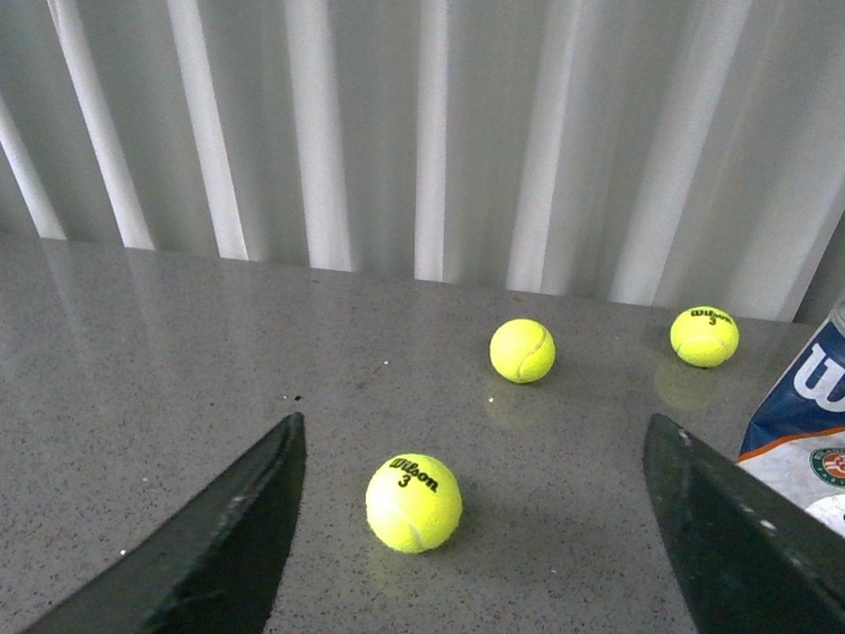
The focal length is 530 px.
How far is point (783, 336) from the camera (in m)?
0.67
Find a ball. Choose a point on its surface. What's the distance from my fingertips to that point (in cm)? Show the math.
Where the fingertips would meet: at (468, 436), depth ≈ 10.2 cm
Ball: at (415, 505), depth ≈ 35.0 cm
Forward = object depth - fingertip depth = 35.0 - 10.2 = 24.8 cm
Right of the fingertips ≈ -1.3 cm
Down from the fingertips ≈ 9.8 cm
Total distance = √(forward² + right² + down²) = √(24.8² + (-1.3)² + 9.8²) = 26.7 cm
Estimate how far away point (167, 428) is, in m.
0.48
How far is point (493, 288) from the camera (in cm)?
74.7
